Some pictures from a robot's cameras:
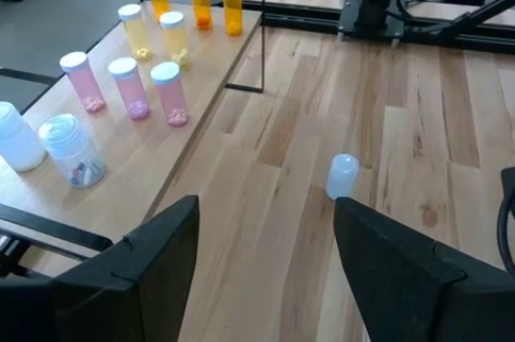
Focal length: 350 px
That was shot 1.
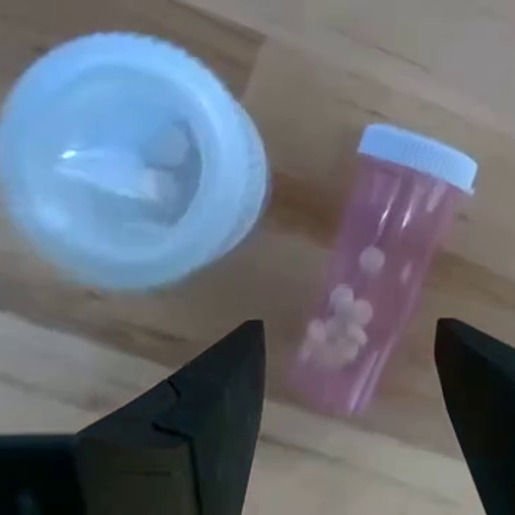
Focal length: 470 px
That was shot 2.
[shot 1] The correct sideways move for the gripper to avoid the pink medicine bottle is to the right.
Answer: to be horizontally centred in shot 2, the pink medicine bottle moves left.
